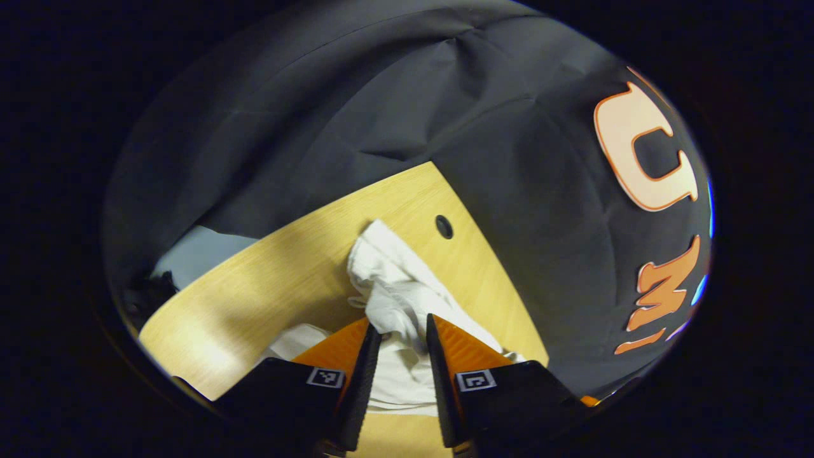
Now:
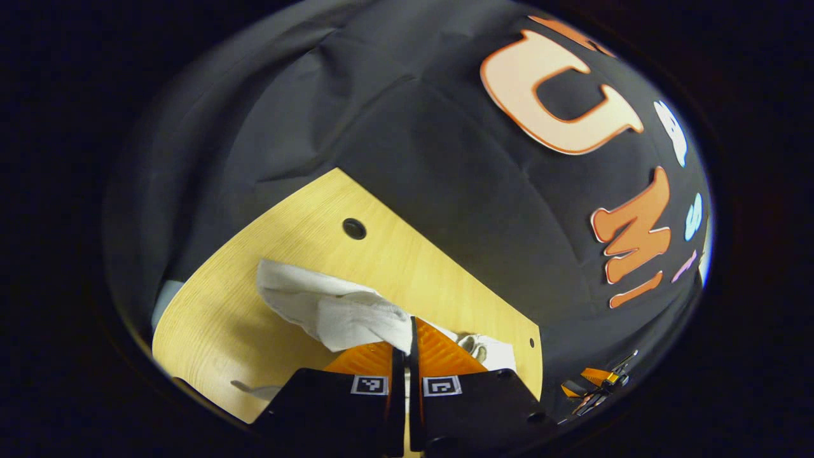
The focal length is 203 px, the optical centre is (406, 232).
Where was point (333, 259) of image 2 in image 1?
[426, 252]
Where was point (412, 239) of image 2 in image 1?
[485, 250]
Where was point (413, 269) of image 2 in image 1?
[482, 280]
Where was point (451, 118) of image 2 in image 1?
[562, 148]
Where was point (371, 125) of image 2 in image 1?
[487, 131]
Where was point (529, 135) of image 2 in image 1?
[620, 183]
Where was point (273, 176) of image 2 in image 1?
[372, 151]
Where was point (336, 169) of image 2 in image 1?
[430, 163]
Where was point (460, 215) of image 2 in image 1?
[537, 239]
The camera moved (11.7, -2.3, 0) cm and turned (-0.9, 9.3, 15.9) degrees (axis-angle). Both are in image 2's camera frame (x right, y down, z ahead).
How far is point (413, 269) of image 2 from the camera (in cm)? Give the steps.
Same point in image 1: (482, 280)
Lens distortion: too large to triangulate
Depth: about 47.5 cm
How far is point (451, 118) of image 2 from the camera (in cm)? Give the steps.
Same point in image 1: (562, 148)
Lens distortion: too large to triangulate
Depth: about 33.5 cm
